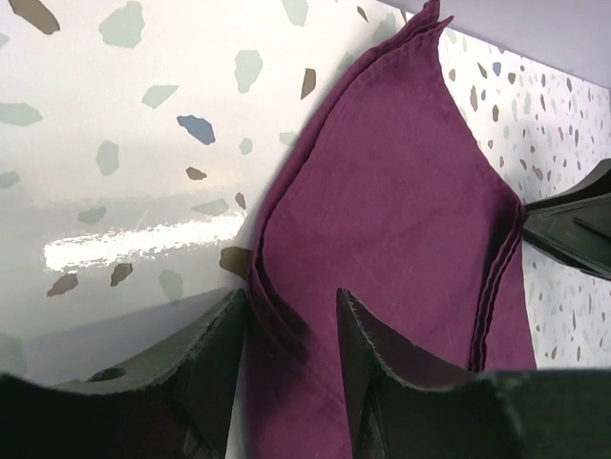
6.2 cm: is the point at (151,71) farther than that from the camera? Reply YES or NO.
YES
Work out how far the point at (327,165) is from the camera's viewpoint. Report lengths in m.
Roughly 0.181 m
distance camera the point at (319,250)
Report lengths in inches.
Roughly 6.9 in
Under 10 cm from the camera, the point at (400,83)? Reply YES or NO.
NO
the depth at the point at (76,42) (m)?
Roughly 0.116 m
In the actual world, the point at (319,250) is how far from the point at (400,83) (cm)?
Roughly 11.6 cm
